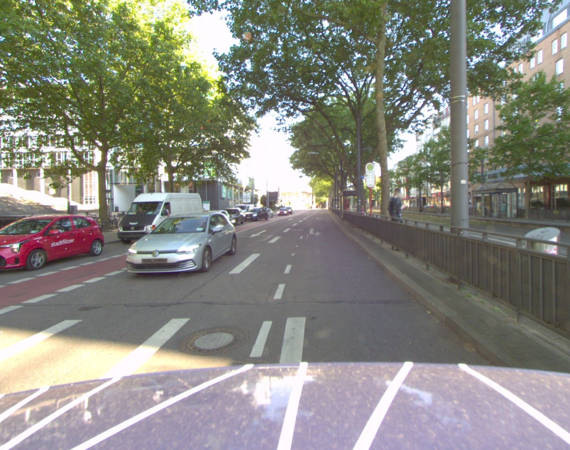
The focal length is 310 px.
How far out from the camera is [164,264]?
6.96 meters

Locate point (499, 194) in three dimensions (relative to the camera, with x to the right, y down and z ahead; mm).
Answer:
(19914, -2827, 27369)

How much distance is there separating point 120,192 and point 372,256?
7201 centimetres

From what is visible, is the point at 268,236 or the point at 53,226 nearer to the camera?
the point at 53,226

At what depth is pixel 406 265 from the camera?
7471mm

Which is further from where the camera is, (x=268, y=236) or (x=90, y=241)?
(x=268, y=236)

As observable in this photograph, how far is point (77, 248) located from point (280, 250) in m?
6.63

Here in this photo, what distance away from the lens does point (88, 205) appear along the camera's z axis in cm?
6195

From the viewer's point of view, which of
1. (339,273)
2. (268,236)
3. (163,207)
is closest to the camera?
(339,273)

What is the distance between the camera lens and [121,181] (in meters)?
67.3

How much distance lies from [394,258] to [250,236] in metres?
10.8

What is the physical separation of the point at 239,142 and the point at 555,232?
25407 millimetres

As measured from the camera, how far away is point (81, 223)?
11080 millimetres

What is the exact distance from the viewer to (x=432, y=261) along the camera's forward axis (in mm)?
5875

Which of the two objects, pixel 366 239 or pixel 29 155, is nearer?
pixel 366 239

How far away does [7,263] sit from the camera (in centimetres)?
832

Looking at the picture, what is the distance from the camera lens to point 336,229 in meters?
20.1

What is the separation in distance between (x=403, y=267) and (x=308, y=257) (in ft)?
11.1

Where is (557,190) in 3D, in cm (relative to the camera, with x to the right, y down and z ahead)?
(3358, -424, 3578)

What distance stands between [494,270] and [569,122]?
24822mm

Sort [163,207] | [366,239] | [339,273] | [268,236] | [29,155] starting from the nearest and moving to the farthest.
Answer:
[339,273], [366,239], [163,207], [268,236], [29,155]

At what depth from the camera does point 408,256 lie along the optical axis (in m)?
7.36

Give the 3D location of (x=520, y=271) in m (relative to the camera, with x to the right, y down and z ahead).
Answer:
(2.57, 0.51, 3.24)
